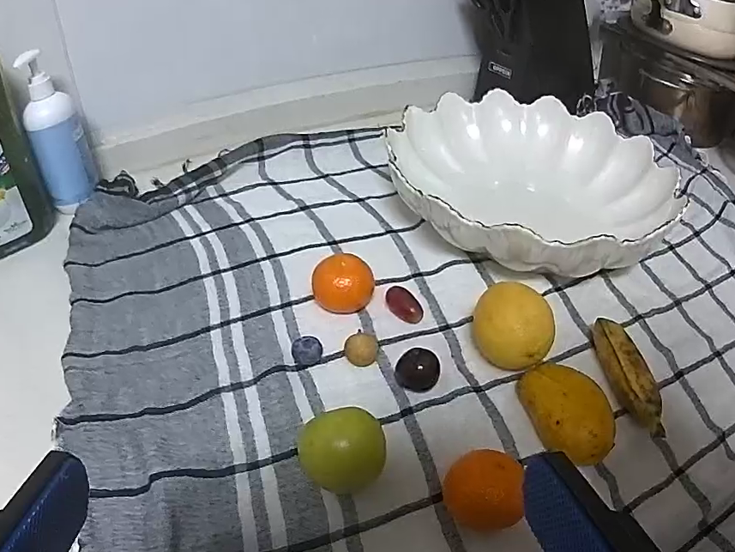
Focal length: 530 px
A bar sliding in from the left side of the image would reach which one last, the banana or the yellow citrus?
The banana.
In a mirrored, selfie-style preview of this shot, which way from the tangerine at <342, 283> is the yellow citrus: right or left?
Left.
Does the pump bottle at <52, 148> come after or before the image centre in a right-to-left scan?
After.
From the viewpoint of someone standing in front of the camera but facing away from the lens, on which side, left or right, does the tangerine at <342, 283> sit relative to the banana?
Left.
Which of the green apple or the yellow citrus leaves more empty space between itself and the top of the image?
The green apple.
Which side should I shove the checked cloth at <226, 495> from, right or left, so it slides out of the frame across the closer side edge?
Right.
